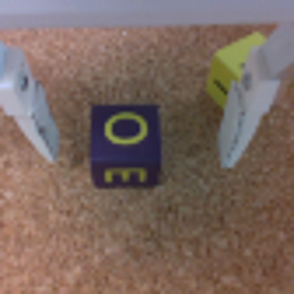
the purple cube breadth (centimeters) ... 3.2
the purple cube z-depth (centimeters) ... 18.0
